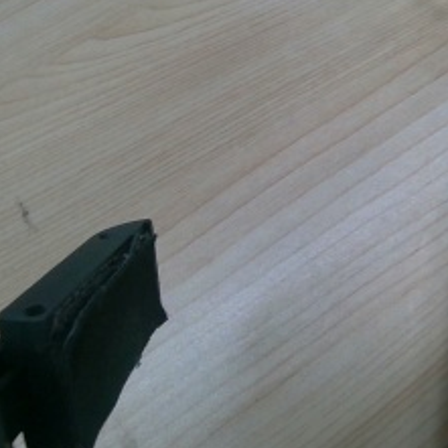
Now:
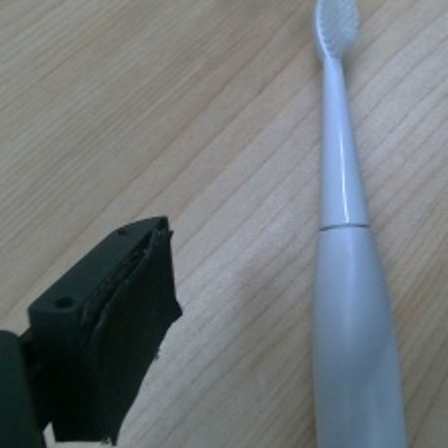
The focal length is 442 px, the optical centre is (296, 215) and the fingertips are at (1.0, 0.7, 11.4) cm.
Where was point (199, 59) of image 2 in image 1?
[391, 43]
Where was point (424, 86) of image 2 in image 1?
out of view
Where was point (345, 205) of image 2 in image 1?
out of view
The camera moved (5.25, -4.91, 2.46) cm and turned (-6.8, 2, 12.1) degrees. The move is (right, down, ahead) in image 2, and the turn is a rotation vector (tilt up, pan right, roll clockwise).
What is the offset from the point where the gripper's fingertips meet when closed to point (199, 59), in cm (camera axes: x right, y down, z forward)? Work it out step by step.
Same point in image 1: (391, 43)
Lens distortion: small
With the camera's turn undone = (391, 43) rotated by (6.8, -2, -12.1) degrees = (334, -35)
Disparity in x = 334 − 199 = 135 px
Pixels from centre = 334 − 296 = 38 px
Depth = (focal length × move right − pixels from centre × move ahead) / disparity = (442 × 5.25 − 38 × 2.46) / 135 = (2320.5 − 93.48) / 135 = 2227.02 / 135 = 16.5 cm
Right of the camera = (x − centre x) × depth / focal length = (199 − 296) × 16.5 / 442 = -3.6 cm
Down from the camera = (y − centre y) × depth / focal length = (59 − 215) × 16.5 / 442 = -5.8 cm
Offset = (right, down, depth) − fingertips = (-3.6, -5.8, 16.5) − (1.0, 0.7, 11.4) = (-4.6, -6.5, 5.1) cm
Between the fingers? no
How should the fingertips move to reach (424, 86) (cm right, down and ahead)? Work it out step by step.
Same point in image 1: out of view, so can't triangulate
Depth ≈ 15.7 cm
Right of the camera = (x − centre x) × depth / focal length = (424 − 296) × 15.7 / 442 = 4.5 cm
Down from the camera = (y − centre y) × depth / focal length = (86 − 215) × 15.7 / 442 = -4.6 cm
Offset = (right, down, depth) − fingertips = (4.5, -4.6, 15.7) − (1.0, 0.7, 11.4) = (3.5, -5.3, 4.3) cm
Between the fingers? no
